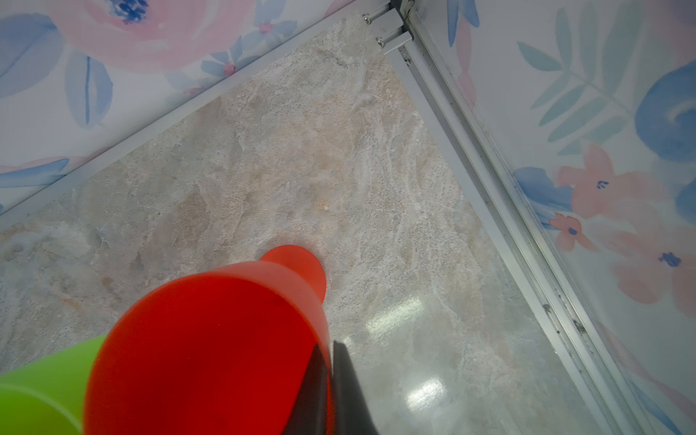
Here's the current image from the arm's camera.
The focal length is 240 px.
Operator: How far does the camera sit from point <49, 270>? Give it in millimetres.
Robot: 261 millimetres
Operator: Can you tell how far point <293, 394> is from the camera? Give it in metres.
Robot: 0.118 metres
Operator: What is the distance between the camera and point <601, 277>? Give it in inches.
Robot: 9.8 inches
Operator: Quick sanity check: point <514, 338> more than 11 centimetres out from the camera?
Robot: Yep
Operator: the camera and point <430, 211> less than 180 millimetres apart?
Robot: Nope
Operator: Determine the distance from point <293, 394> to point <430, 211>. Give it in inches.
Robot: 7.8 inches
